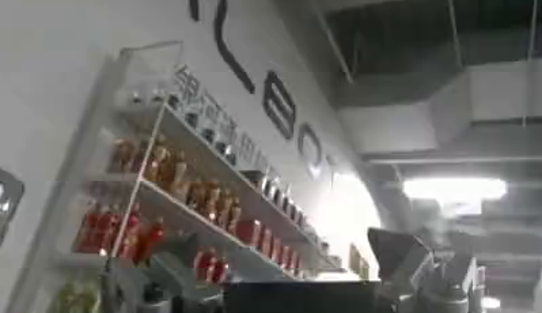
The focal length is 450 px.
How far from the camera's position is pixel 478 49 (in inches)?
185.66

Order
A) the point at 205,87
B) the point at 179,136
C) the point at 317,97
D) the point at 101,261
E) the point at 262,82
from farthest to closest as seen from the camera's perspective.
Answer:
the point at 317,97 > the point at 262,82 > the point at 205,87 > the point at 179,136 > the point at 101,261

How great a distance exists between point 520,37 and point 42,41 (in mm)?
4531

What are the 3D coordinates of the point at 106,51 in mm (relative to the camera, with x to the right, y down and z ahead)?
(-758, -484, 2039)

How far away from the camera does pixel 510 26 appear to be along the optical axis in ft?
15.217

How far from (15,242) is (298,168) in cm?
277.2

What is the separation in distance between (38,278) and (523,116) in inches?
210.14

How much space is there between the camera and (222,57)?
117.07 inches

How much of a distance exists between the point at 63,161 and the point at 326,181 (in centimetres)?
335.5

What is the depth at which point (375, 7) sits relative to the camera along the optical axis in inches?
189.07

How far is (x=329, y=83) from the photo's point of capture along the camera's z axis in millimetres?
5046

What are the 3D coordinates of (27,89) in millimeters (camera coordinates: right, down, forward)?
(-917, -253, 1667)

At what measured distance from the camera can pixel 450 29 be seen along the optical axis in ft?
15.908

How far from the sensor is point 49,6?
1.759 m

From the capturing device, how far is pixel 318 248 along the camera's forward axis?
11.162ft

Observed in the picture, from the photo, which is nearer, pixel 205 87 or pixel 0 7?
pixel 0 7

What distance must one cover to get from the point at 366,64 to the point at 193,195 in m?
3.642

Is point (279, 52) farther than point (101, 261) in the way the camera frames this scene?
Yes

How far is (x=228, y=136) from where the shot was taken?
9.734ft

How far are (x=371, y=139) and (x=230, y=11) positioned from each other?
3064mm

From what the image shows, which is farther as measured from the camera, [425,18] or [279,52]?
[425,18]

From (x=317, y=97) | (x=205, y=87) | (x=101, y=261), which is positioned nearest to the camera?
(x=101, y=261)

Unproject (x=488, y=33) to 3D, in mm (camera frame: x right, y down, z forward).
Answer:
(2316, -1309, 4744)
